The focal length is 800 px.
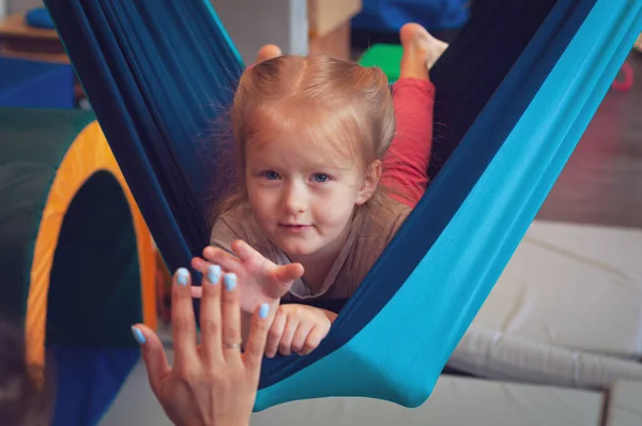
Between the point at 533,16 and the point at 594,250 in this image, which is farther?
the point at 594,250

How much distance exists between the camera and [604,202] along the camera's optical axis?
3074 millimetres

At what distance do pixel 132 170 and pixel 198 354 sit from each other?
354mm

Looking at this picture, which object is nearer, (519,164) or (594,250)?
(519,164)

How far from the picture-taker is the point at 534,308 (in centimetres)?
200

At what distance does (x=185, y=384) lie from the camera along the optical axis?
77 centimetres

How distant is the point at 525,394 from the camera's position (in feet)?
5.75

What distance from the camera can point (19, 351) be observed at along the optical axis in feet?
4.07

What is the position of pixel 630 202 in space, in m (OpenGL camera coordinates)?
(1.20, 0.04, -3.08)

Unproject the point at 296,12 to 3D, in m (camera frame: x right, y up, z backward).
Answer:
(-0.08, 0.71, -2.81)

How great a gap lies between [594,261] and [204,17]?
130 centimetres

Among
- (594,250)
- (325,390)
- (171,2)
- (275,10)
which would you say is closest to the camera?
(325,390)

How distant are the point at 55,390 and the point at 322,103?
42.9 inches

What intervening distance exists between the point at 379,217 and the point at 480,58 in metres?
0.41

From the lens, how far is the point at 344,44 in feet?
13.9

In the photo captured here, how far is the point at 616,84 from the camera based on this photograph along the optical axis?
427 cm

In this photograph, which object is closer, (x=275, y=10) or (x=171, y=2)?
(x=171, y=2)

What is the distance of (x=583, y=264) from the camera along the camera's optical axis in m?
2.17

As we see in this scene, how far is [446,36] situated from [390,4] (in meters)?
0.50

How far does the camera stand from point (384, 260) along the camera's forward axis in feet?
3.10

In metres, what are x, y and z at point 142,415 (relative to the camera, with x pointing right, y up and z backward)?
(-0.38, -0.43, -1.68)

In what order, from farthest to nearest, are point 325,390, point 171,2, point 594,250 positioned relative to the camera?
point 594,250, point 171,2, point 325,390

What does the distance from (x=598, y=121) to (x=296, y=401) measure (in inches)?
107
